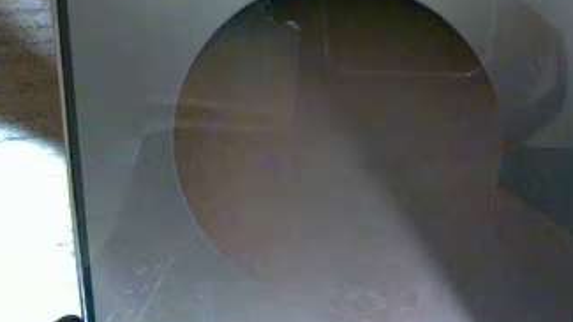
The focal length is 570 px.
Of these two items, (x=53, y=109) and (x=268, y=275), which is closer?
(x=268, y=275)

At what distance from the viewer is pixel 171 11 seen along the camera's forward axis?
78 mm

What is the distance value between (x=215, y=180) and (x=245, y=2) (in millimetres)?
26

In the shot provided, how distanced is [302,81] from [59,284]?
0.09m

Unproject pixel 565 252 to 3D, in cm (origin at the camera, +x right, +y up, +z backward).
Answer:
(4.5, -1.5, -8.8)

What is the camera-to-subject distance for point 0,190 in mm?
118

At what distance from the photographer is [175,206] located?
0.281ft

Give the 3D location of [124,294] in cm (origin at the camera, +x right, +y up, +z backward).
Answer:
(-2.4, -2.0, -9.0)

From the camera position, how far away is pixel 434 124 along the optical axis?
82 mm

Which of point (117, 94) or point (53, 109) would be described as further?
point (53, 109)

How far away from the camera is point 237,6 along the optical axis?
0.256 feet

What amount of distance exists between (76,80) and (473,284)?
0.07 metres

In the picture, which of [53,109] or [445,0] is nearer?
[445,0]

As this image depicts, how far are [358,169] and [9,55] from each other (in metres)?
0.07

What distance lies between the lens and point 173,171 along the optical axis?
0.277ft

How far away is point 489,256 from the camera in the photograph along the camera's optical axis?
0.288 ft

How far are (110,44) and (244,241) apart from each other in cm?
3.4

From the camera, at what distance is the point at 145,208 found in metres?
0.09

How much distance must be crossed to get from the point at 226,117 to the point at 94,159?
0.02 m

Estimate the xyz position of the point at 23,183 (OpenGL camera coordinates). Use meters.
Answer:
(-0.053, -0.005, -0.120)

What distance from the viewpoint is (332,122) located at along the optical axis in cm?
8.3
